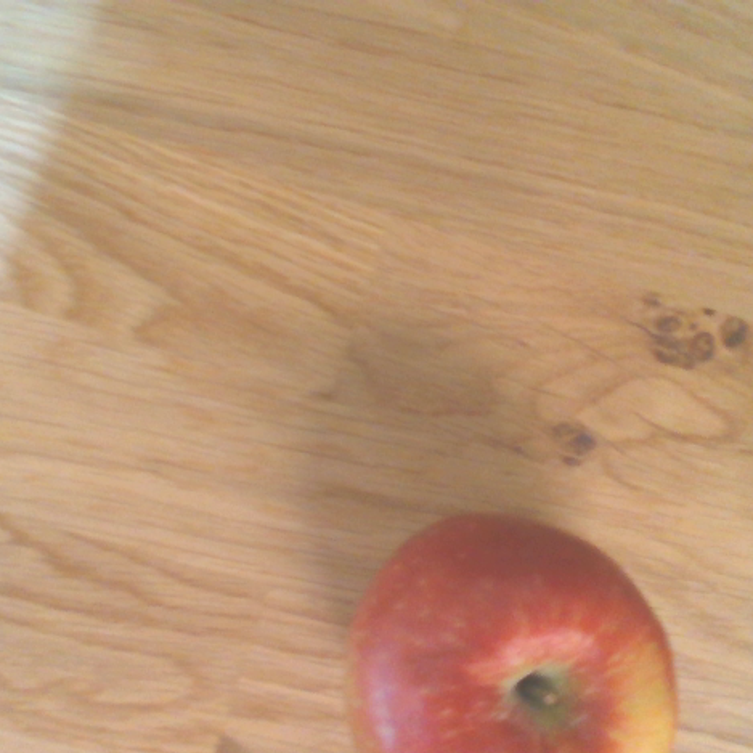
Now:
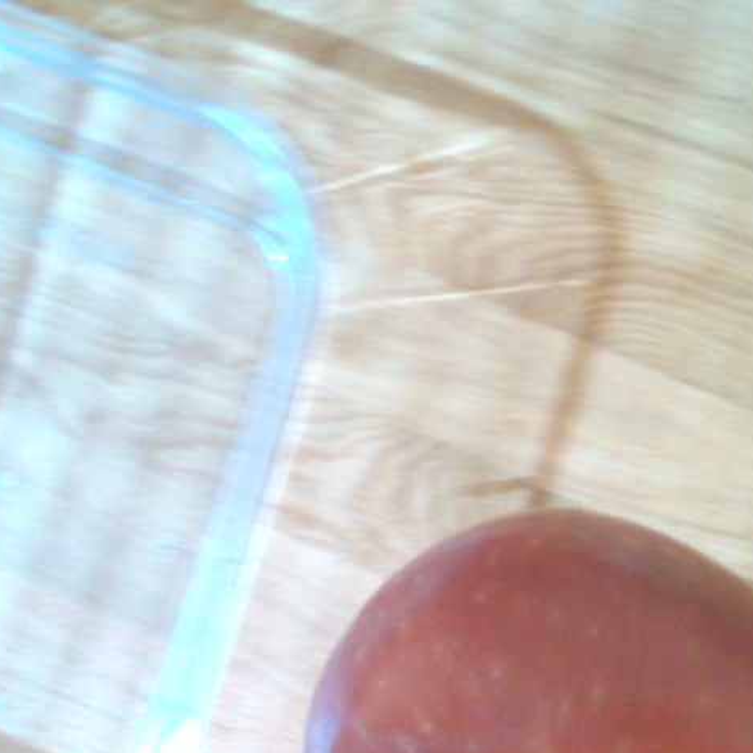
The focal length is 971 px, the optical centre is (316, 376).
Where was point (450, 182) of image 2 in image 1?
out of view
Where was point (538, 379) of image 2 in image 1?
out of view
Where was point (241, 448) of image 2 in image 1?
out of view
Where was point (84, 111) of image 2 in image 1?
out of view
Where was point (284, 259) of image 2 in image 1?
out of view
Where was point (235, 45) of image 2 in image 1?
out of view
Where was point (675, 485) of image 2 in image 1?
out of view
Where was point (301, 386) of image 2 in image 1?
out of view
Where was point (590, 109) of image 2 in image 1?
out of view
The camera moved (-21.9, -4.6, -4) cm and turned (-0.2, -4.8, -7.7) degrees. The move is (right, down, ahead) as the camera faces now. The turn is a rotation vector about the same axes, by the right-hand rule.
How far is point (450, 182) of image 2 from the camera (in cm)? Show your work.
In image 1: out of view, so can't triangulate
Estimated depth ≈ 31.0 cm
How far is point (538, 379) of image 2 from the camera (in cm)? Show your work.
In image 1: out of view, so can't triangulate
Estimated depth ≈ 31.1 cm
